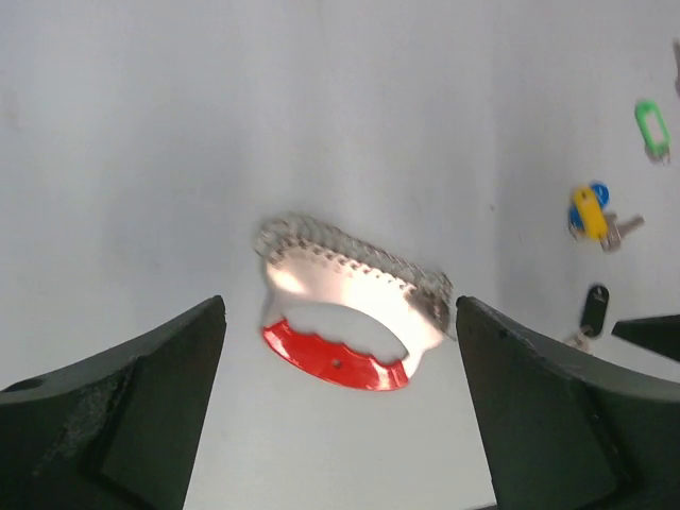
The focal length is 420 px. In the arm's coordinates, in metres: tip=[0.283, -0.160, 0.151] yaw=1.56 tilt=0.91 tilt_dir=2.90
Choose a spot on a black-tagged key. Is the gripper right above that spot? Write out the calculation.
Black-tagged key: pixel (596, 305)
Spot straight below the gripper: (283, 283)
Error right in the picture: about 0.276 m
Error up in the picture: about -0.028 m
Picture right, in the arm's axes = (cos(yaw), sin(yaw)) = (cos(1.56), sin(1.56)) = (0.011, 1.000)
Picture up, in the arm's axes = (-sin(yaw), cos(yaw)) = (-1.000, 0.011)
Move = error right * picture right + error up * picture up = 0.276 * (0.011, 1.000) + (-0.028) * (-1.000, 0.011) = (0.031, 0.276) m
New position = tip + move = (0.283, -0.160) + (0.031, 0.276) = (0.314, 0.116) m
Length of the move = sqrt(0.031^2 + 0.276^2) = 0.278 m
Lined up (within 0.02 m)? 0.278 >= 0.02, so no
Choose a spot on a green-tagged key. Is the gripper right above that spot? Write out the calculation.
Green-tagged key: pixel (650, 121)
Spot straight below the gripper: (283, 283)
Error right in the picture: about 0.336 m
Error up in the picture: about 0.138 m
Picture right, in the arm's axes = (cos(yaw), sin(yaw)) = (cos(1.56), sin(1.56)) = (0.011, 1.000)
Picture up, in the arm's axes = (-sin(yaw), cos(yaw)) = (-1.000, 0.011)
Move = error right * picture right + error up * picture up = 0.336 * (0.011, 1.000) + 0.138 * (-1.000, 0.011) = (-0.134, 0.338) m
New position = tip + move = (0.283, -0.160) + (-0.134, 0.338) = (0.149, 0.178) m
Length of the move = sqrt((-0.134)^2 + 0.338^2) = 0.364 m
Lined up (within 0.02 m)? 0.364 >= 0.02, so no
